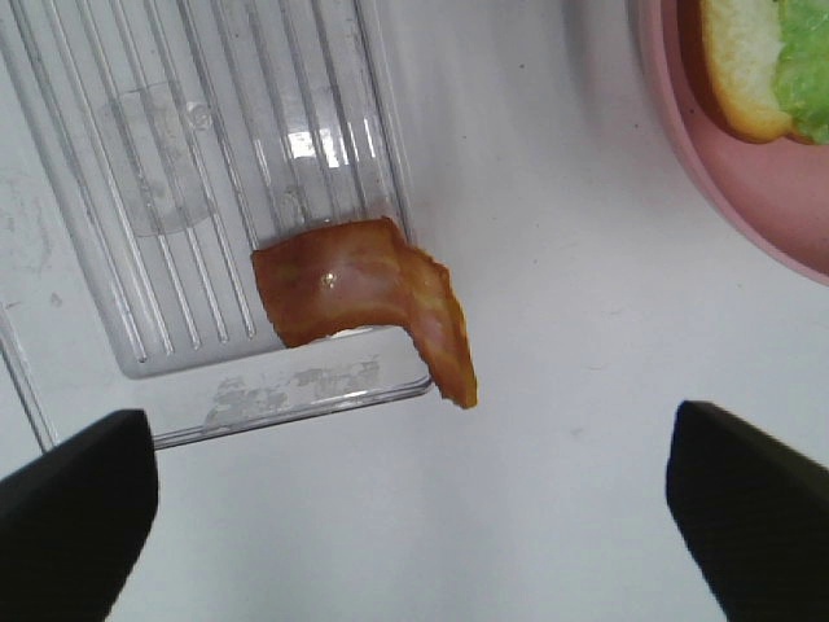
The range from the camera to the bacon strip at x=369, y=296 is 24.4 centimetres.
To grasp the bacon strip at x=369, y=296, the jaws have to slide left.
